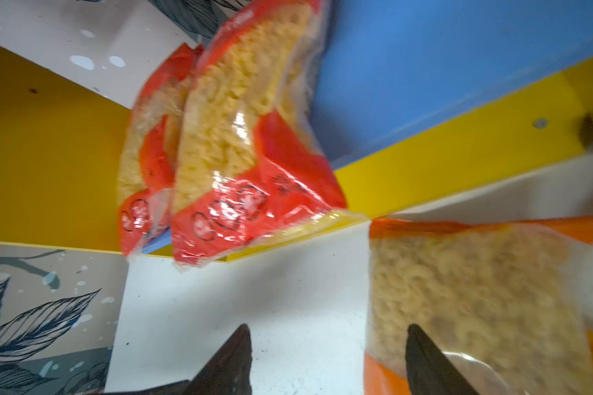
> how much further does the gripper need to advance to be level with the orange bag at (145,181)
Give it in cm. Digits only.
13.4
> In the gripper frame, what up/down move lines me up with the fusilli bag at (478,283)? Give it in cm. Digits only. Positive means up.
-3.0
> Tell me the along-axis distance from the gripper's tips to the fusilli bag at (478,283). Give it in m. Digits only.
0.057
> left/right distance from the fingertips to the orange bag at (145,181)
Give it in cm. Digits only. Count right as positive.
-16.2
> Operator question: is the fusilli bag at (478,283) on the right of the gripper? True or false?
True.
